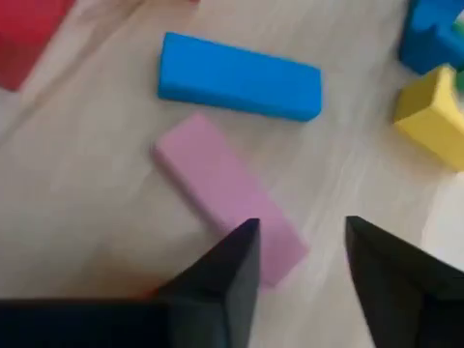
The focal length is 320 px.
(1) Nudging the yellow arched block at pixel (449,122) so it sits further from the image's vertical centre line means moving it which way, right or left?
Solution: Right
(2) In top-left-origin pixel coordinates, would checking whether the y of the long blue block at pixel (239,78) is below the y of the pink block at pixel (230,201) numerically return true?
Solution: Yes
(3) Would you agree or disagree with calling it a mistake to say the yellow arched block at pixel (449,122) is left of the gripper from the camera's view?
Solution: Agree
